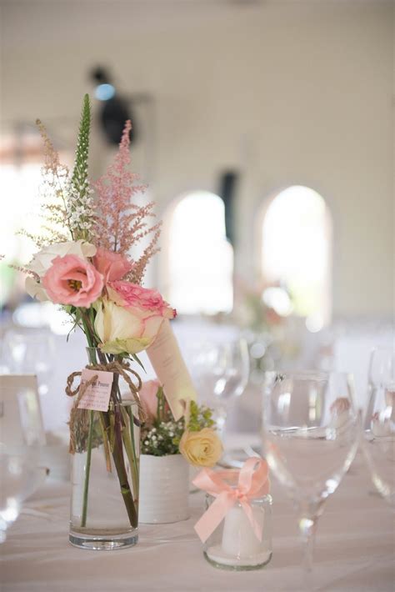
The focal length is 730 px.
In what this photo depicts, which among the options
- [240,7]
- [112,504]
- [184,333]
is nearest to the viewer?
[112,504]

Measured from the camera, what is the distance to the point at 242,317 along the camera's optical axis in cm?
356

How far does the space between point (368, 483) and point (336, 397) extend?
509 millimetres

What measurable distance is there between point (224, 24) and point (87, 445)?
8.55 meters

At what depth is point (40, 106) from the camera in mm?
9398

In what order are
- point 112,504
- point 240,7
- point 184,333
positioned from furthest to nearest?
point 240,7
point 184,333
point 112,504

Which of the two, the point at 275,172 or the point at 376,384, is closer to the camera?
the point at 376,384

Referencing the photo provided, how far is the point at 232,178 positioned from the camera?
859 cm

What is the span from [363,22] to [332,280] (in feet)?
9.86

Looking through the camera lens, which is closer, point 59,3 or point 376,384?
point 376,384

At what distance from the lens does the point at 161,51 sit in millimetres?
8945

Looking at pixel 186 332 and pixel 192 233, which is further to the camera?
pixel 192 233

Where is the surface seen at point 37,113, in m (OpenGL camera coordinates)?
(-2.06, 2.35, -9.45)

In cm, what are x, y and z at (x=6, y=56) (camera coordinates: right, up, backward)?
(-247, 310, -947)

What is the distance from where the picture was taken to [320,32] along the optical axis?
337 inches

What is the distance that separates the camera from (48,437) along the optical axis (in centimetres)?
130

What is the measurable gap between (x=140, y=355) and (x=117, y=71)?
8297mm

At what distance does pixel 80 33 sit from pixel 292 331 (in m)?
6.73

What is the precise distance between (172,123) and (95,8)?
5.15 ft

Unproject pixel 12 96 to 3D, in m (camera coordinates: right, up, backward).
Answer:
(-2.40, 2.59, -9.50)

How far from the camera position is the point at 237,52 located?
8742mm

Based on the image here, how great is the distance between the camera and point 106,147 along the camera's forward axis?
9.13m

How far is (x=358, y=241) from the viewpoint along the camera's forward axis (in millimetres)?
8453
